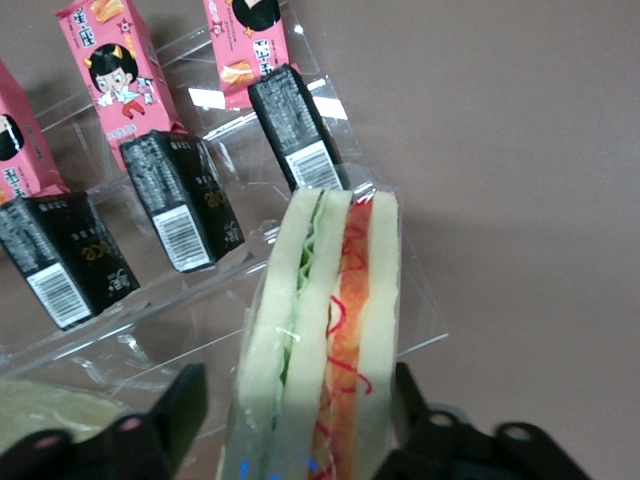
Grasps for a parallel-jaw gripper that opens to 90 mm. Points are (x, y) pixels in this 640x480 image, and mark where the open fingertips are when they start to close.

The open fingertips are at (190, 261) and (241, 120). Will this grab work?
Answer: No

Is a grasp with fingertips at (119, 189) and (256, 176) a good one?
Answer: Yes

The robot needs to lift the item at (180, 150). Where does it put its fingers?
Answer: [[129, 197], [255, 199]]

